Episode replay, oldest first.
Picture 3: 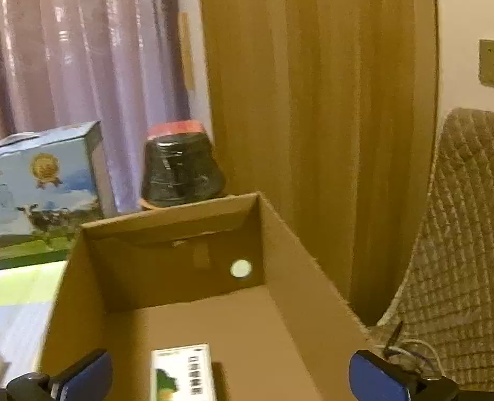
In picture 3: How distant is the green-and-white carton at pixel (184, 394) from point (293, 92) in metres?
0.598 m
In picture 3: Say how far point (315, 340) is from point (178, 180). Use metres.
0.301 m
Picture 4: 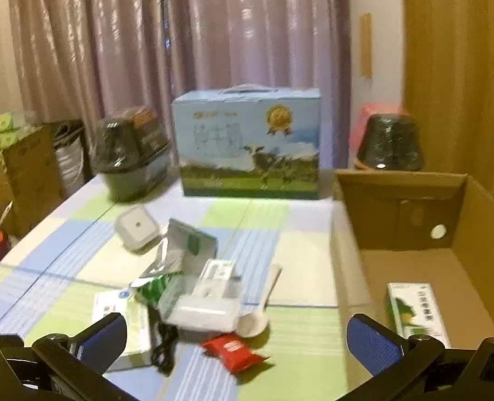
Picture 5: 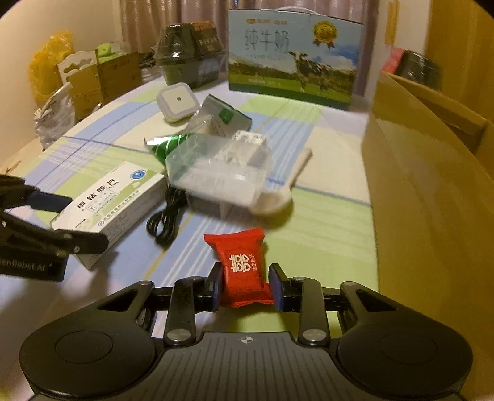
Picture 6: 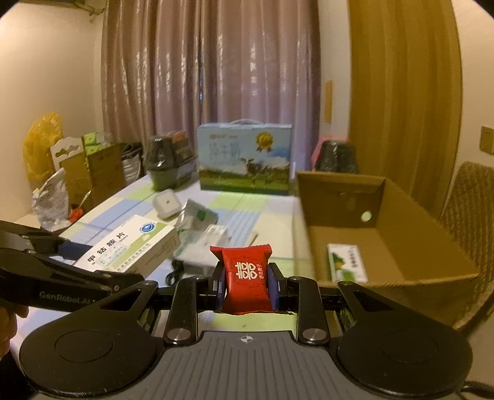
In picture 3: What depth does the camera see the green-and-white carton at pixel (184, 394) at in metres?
0.310 m
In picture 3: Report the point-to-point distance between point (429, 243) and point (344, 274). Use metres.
0.238 m
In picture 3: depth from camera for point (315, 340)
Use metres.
0.333 m
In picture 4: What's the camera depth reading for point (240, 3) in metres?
1.379 m
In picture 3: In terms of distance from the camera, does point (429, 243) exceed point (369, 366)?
yes
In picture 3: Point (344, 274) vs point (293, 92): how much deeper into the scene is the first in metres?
0.187 m
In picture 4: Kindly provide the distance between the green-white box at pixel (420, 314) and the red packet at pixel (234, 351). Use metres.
0.209 m
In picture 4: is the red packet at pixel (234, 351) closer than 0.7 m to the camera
yes
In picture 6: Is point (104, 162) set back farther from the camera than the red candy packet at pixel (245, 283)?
yes
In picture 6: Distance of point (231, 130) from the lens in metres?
0.612 m
